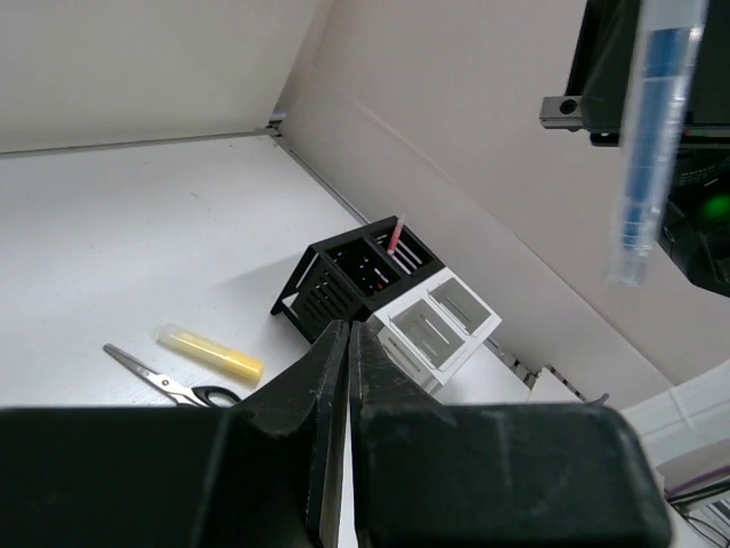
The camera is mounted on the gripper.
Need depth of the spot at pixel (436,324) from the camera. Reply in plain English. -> Looks like 21.6 inches.
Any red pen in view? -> Yes
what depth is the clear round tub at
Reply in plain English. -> No clear round tub in view, so I can't say.
